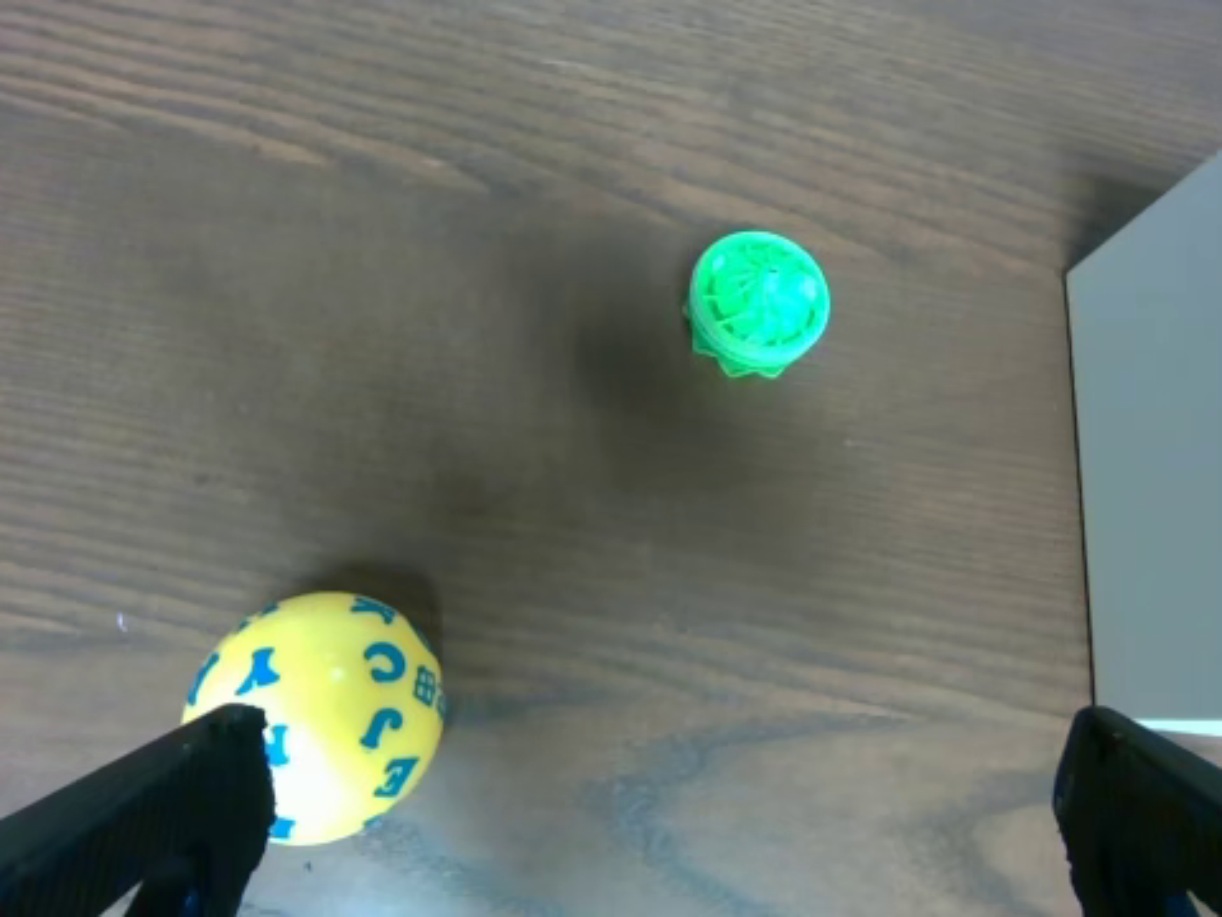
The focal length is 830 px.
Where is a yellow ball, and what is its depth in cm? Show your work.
Location: (327, 661)
Endpoints: (255, 616), (395, 800)
Size in pixels = √((395 − 255)² + (800 − 616)²) = 231 px
Actual size ≈ 6.0 cm
Depth = focal length × actual size / size in pixels = 830 × 6.0 / 231 = 21.6 cm
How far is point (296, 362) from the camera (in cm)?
28.8
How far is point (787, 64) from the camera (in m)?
0.36
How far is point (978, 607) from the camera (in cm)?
30.3
